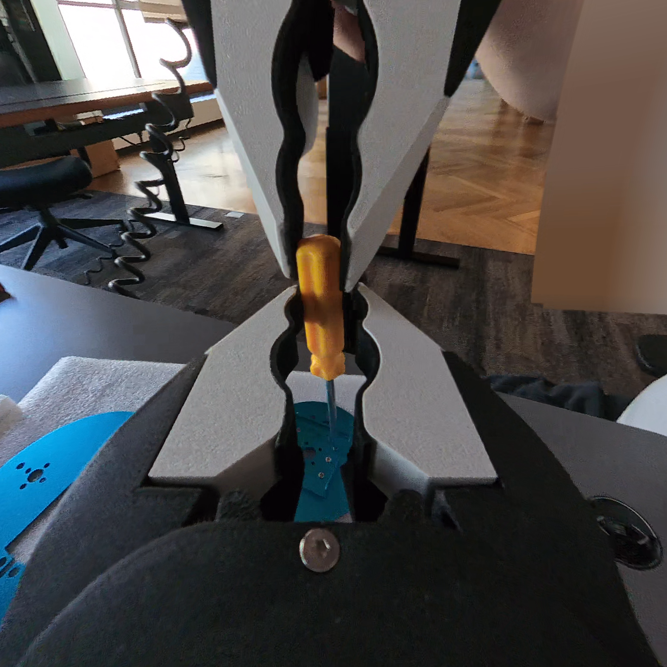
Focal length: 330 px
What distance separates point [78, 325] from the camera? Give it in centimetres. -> Maybe 31.7 cm.
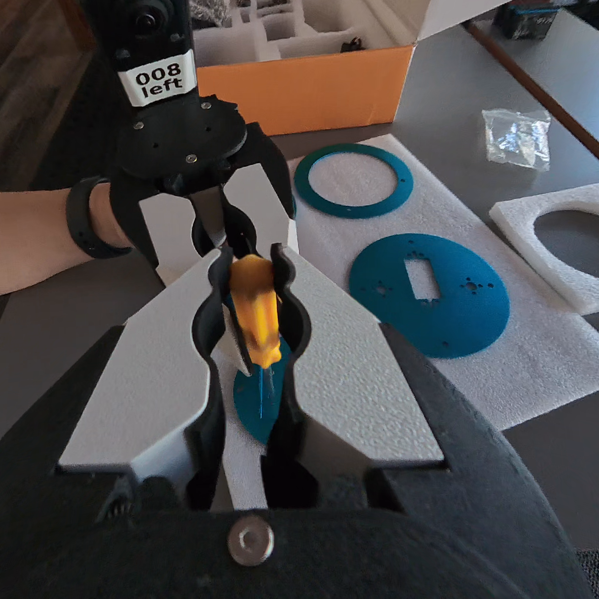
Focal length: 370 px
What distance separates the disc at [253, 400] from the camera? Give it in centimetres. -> Maybe 25.0 cm.
